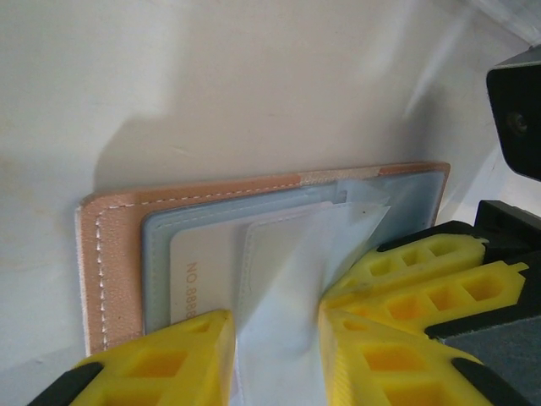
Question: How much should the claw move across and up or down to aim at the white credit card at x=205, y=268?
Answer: To face the white credit card at x=205, y=268 head-on, the hand should translate 18 mm to the left and 20 mm up.

